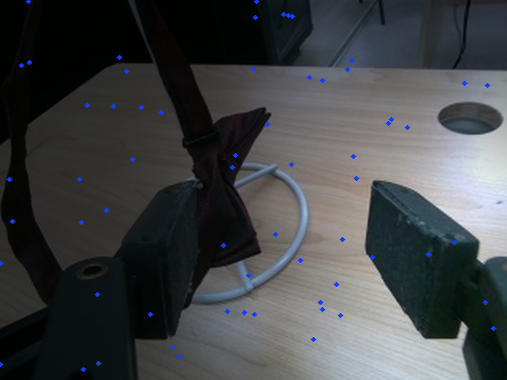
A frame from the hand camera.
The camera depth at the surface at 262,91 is 41.4 centimetres.
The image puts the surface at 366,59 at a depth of 173.9 centimetres.
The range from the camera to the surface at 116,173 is 36.1 centimetres.
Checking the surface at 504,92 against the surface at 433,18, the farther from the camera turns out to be the surface at 433,18.
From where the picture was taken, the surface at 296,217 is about 26.5 centimetres away.
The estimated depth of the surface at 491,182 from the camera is 24.6 centimetres.
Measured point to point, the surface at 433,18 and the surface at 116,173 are 142.2 centimetres apart.
